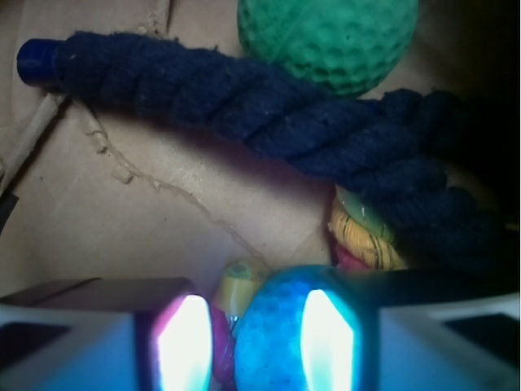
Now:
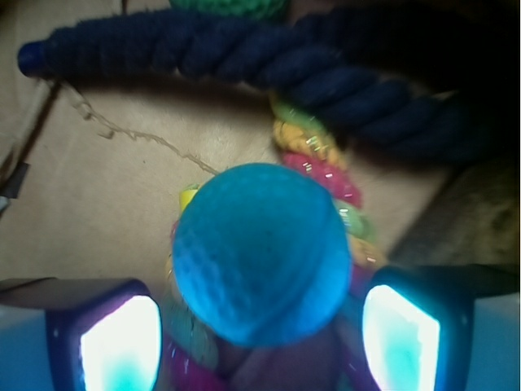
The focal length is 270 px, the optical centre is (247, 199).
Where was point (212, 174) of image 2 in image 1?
[247, 252]
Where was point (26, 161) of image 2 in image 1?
[14, 193]
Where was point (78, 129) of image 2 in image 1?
[87, 163]
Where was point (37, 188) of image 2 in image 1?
[24, 229]
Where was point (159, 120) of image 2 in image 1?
[191, 172]
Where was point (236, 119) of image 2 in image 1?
[285, 188]
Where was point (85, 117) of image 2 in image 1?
[99, 151]
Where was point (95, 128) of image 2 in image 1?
[109, 166]
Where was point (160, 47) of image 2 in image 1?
[226, 109]
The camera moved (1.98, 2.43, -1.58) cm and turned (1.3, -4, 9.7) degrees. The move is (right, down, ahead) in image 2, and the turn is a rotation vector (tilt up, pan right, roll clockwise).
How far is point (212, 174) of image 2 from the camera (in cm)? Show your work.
Match in image 1: (247, 252)
Lens distortion: small
Without the rotation = (247, 252) rotated by (-1.3, 4, -9.7) degrees = (275, 256)
Disparity in y = 256 - 174 = 82 px
Pixels from centre = 256 - 199 = 57 px
Depth = (focal length × move down - pixels from centre × move ahead) / disparity = (270 × 2.43 - 57 × (-1.58)) / 82 = (656.1 - (-90.06)) / 82 = 746.16 / 82 = 9.1 cm
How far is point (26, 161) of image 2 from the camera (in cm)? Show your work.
Match in image 1: (14, 193)
Lens distortion: too large to triangulate
Depth by eye ≈ 9.2 cm
